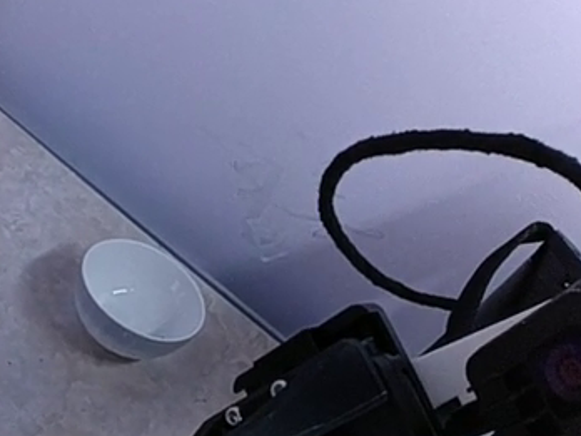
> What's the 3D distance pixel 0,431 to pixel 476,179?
52.8 centimetres
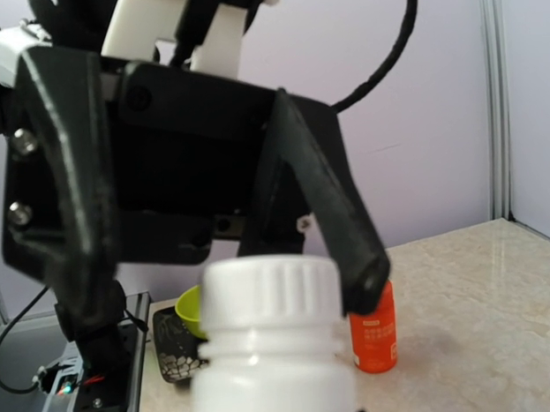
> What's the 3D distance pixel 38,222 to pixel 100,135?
4.6 centimetres
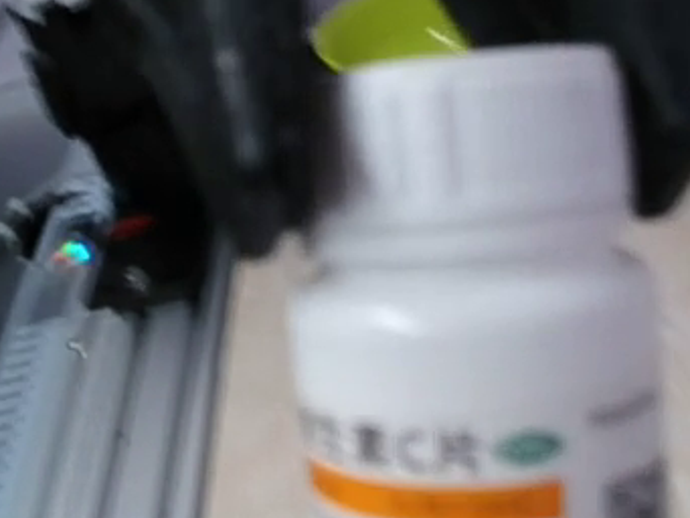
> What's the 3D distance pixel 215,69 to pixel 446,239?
2.1 centimetres
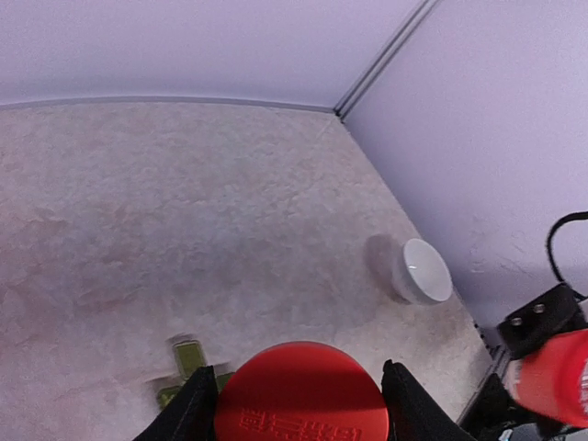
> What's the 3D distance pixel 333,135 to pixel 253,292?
46.3 centimetres
